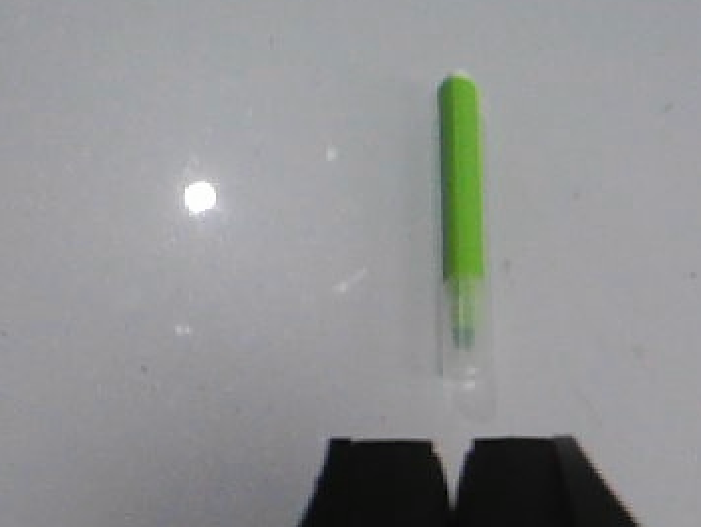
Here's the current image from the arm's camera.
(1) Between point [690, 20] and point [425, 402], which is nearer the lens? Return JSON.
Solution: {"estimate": "point [425, 402]"}
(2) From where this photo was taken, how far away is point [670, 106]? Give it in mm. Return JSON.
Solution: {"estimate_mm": 398}
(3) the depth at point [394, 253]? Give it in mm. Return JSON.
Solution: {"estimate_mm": 372}
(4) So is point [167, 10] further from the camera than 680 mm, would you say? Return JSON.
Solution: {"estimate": false}
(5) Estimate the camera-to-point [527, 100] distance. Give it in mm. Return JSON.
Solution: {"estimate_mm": 403}
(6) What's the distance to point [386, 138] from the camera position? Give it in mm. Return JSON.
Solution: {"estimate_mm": 397}
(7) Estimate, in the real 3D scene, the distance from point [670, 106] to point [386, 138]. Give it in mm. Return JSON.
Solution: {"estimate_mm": 119}
